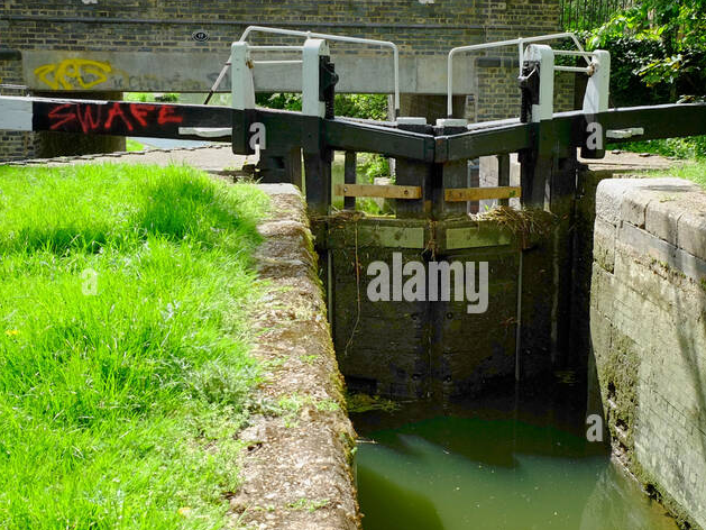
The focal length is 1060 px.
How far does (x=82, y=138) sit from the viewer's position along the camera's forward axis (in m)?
17.8

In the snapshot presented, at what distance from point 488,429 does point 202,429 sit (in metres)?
6.96

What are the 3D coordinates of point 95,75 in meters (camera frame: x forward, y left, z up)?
(15.00, 3.49, 2.57)

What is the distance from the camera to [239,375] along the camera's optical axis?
3774 mm

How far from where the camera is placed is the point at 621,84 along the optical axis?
15292 millimetres

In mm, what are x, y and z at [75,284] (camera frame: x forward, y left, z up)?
(4667, 1188, -90)

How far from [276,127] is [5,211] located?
151 inches

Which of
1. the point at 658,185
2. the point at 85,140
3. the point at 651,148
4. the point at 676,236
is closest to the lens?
the point at 676,236

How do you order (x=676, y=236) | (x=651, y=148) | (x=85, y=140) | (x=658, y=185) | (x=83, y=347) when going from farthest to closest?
(x=85, y=140) → (x=651, y=148) → (x=658, y=185) → (x=676, y=236) → (x=83, y=347)

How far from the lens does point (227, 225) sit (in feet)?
21.1

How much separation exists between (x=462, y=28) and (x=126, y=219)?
399 inches

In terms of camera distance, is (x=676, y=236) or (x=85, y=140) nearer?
(x=676, y=236)

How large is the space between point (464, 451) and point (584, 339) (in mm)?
2415

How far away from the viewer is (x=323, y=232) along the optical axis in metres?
10.5

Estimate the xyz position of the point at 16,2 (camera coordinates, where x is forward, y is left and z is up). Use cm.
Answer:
(1495, 452, 351)

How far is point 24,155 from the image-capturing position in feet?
48.7

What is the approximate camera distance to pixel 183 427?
3.34 metres

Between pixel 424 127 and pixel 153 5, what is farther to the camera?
pixel 153 5

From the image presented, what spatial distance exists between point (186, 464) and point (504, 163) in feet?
29.6

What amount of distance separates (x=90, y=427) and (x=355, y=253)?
24.2ft

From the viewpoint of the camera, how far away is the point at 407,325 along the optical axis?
35.0 ft

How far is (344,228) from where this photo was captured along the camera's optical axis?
1055cm
